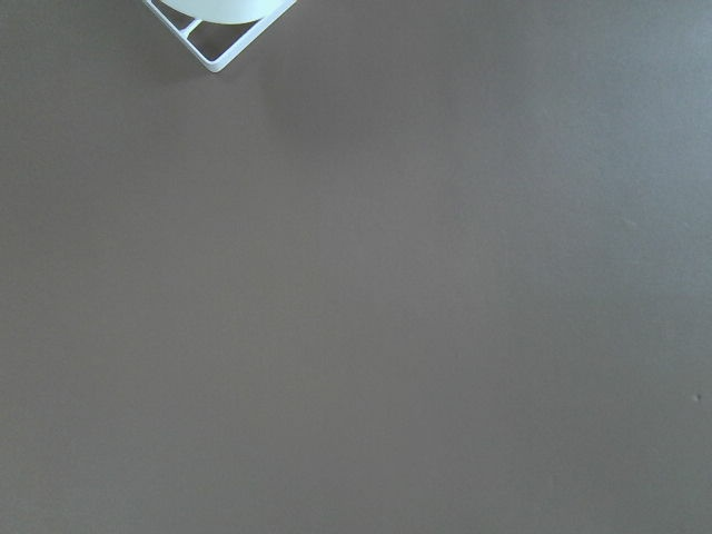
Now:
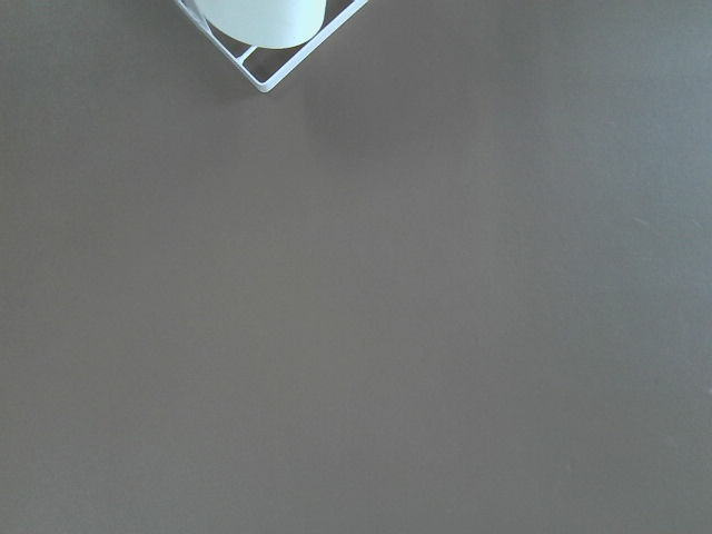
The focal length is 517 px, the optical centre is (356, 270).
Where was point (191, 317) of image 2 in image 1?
[134, 335]
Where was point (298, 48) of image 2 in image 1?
[250, 24]
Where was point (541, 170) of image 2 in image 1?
[526, 166]
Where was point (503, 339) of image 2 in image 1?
[483, 352]
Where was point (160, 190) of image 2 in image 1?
[92, 187]
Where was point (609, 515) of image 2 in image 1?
[589, 532]
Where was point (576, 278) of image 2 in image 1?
[561, 284]
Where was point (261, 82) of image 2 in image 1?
[211, 61]
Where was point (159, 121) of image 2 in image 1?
[89, 105]
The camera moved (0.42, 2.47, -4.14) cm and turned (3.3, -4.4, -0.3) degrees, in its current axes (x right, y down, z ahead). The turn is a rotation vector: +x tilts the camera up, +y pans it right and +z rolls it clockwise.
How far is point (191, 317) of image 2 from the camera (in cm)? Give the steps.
In image 1: (134, 335)
Lens distortion: small
Corrected for the turn = (134, 335) rotated by (-3.3, 4.4, 0.3) degrees = (178, 362)
Disparity in y = 362 - 317 = 45 px
Pixels from centre = 362 - 270 = 92 px
Depth = (focal length * move down - pixels from centre * move ahead) / disparity = (517 * 2.47 - 92 * (-4.14)) / 45 = (1276.99 - (-380.88)) / 45 = 1657.87 / 45 = 36.8 cm
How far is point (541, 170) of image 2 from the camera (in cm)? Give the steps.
In image 1: (526, 166)
Lens distortion: small
Corrected for the turn = (526, 166) rotated by (-3.3, 4.4, 0.3) degrees = (570, 195)
Disparity in x = 570 - 541 = 29 px
Pixels from centre = 570 - 356 = 214 px
Depth = (focal length * move right - pixels from centre * move ahead) / disparity = (517 * 0.42 - 214 * (-4.14)) / 29 = (217.14 - (-885.96)) / 29 = 1103.1 / 29 = 38.0 cm
